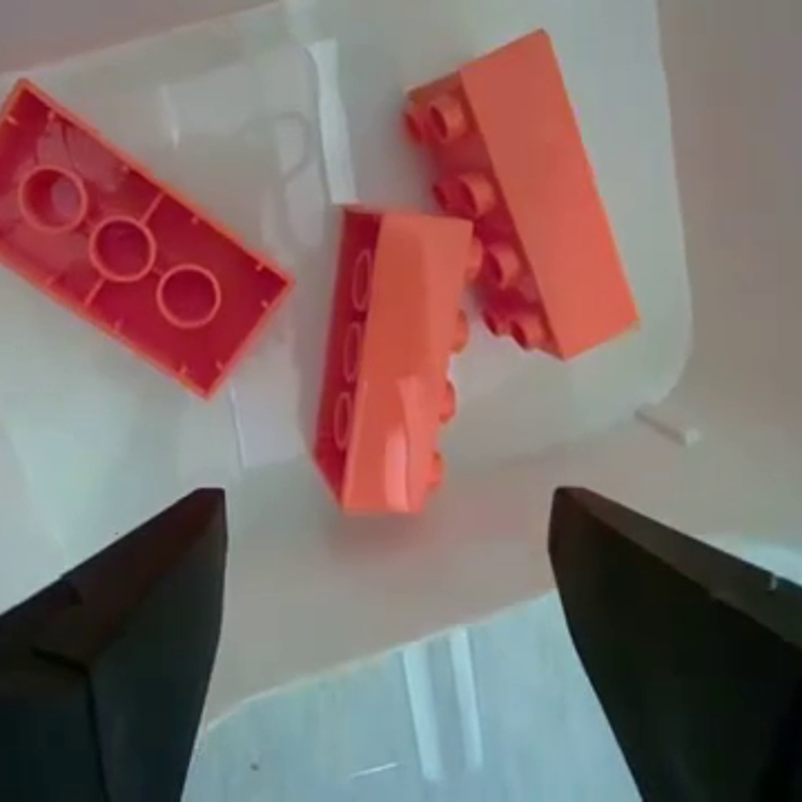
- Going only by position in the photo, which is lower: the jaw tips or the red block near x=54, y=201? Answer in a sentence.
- The jaw tips are lower in the photo.
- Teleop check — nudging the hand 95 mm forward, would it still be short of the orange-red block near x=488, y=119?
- No.
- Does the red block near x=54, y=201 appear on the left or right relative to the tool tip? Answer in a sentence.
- The side of the gripper that the red block near x=54, y=201 is on is the left.
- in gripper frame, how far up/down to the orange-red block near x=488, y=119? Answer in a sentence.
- The up/down move of the end effector in its own frame that lines it up with the orange-red block near x=488, y=119 is 5.8 cm up.
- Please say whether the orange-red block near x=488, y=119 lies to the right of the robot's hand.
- Yes.
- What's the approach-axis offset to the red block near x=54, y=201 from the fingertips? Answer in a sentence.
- In the gripper's forward direction, the gap from the tips to the red block near x=54, y=201 measures 5.2 cm.
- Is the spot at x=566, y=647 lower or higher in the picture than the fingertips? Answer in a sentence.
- The spot at x=566, y=647 is lower in the picture.
